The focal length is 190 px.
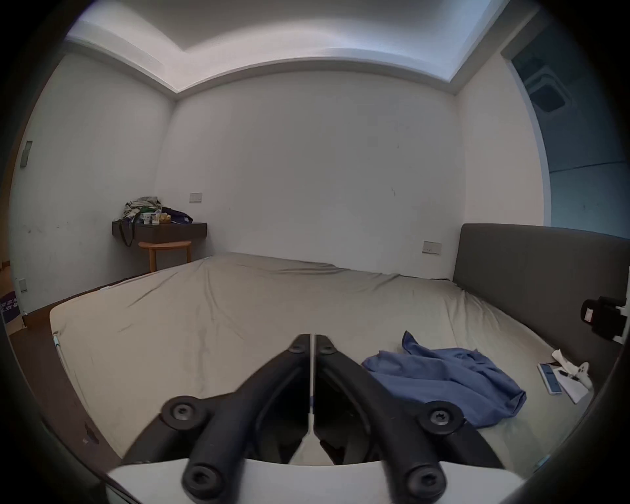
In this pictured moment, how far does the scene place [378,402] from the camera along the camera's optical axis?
49 mm

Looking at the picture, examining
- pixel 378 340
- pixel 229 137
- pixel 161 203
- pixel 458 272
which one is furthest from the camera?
pixel 161 203

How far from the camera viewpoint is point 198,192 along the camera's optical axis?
1.564 metres

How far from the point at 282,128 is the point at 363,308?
1.537 m

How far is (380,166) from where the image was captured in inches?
51.87

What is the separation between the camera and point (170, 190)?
1.612 metres

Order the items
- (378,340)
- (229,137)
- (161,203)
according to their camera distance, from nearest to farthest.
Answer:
(378,340) → (229,137) → (161,203)

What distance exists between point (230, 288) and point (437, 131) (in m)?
1.954

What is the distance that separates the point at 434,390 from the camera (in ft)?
0.955

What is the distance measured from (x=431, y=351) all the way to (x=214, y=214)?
1.828 metres

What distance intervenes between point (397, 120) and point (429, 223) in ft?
3.034

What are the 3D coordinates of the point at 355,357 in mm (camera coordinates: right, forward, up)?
(106, 444, -279)

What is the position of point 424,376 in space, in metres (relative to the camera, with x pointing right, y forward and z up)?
(0.263, 0.338, -0.300)

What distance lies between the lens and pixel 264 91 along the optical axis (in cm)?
133.8

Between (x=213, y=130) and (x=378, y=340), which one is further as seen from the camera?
(x=213, y=130)

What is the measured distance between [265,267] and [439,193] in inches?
57.82

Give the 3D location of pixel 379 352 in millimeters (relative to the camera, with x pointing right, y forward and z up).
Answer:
(174, 447, -270)

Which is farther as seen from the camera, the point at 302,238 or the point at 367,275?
the point at 302,238

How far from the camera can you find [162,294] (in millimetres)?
601

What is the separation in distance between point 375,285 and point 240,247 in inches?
45.95

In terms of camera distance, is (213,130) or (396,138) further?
(213,130)

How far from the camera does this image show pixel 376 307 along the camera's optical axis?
0.777m

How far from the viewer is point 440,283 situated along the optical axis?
123.1 cm
